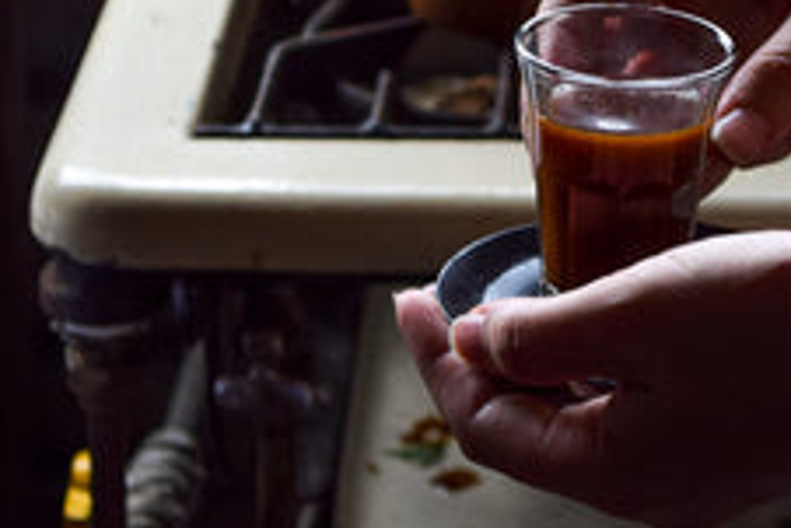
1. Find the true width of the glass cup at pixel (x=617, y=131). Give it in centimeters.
Something like 6.4 centimeters.
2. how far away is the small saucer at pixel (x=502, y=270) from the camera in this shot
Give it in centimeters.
That's 114.1 centimeters.
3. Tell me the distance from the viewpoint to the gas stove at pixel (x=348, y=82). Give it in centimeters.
Close to 141.9 centimeters.
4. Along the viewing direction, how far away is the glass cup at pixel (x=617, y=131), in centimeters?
It's 109.2 centimeters away.
